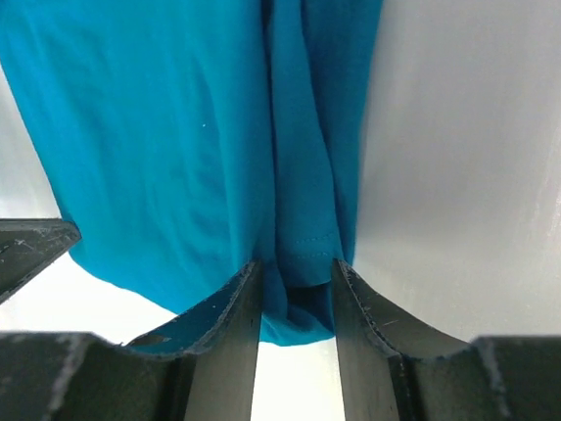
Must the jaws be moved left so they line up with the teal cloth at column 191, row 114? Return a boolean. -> true
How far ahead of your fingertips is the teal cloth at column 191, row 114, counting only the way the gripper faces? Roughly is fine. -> 7 centimeters
